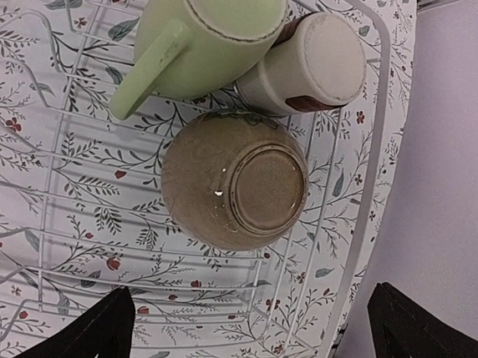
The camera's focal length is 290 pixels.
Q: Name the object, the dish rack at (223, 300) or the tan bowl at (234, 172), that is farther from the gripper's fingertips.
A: the dish rack
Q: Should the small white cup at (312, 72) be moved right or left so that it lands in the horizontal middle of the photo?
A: left
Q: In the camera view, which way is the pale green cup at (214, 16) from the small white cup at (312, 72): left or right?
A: left
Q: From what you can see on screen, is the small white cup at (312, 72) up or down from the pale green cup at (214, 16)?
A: down
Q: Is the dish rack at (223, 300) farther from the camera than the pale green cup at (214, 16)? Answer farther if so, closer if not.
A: farther
